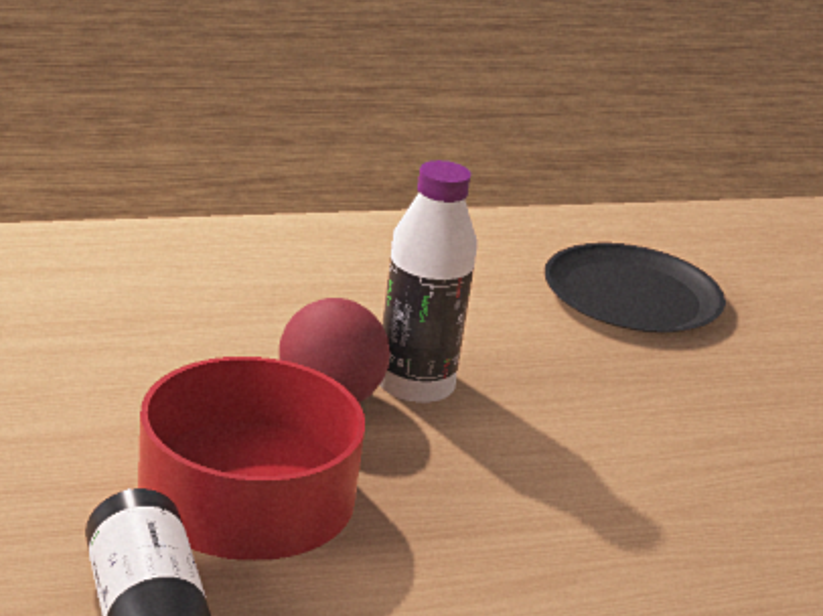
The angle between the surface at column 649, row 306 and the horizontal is 0°.
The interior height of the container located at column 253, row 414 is 43 mm.
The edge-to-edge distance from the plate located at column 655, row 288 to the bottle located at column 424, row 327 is 122 mm.
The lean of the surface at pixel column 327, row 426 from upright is 0°.
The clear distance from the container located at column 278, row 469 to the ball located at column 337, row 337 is 17 mm.
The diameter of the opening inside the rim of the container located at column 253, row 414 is 112 mm.
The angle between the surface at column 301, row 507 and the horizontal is 90°.
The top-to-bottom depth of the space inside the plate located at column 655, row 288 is 8 mm.
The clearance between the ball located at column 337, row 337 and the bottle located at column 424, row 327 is 4 mm.
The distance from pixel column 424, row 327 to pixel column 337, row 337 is 60 mm.
